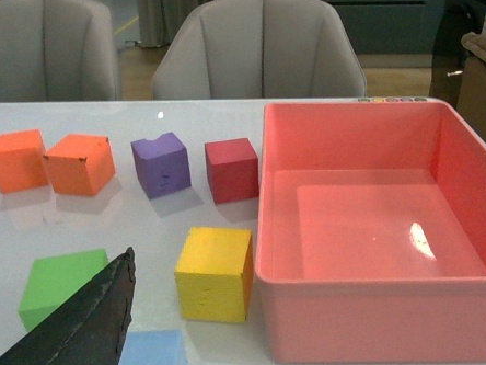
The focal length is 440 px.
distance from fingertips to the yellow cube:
29 centimetres.
